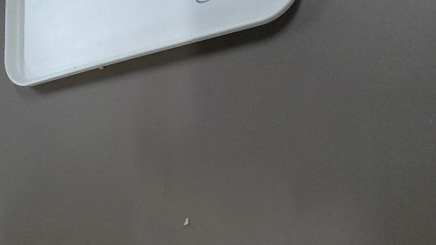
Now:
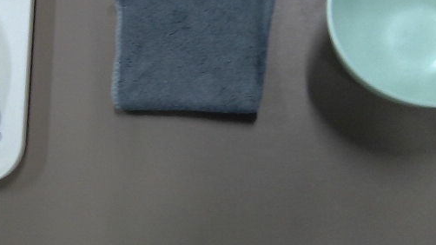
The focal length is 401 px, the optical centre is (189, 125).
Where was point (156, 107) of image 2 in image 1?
out of view
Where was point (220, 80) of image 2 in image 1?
out of view
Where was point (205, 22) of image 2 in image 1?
out of view
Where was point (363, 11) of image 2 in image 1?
out of view
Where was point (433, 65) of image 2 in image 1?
out of view
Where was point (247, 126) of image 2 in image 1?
out of view
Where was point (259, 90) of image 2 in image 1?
out of view
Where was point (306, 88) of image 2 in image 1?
out of view
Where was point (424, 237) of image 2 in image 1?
out of view
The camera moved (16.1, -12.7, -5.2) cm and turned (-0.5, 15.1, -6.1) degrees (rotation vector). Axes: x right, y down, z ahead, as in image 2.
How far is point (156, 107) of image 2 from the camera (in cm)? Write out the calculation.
Match in image 1: out of view, so can't triangulate
Depth by eye ≈ 33.4 cm
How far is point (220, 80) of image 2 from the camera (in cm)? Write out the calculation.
Match in image 1: out of view, so can't triangulate
Depth by eye ≈ 32.5 cm
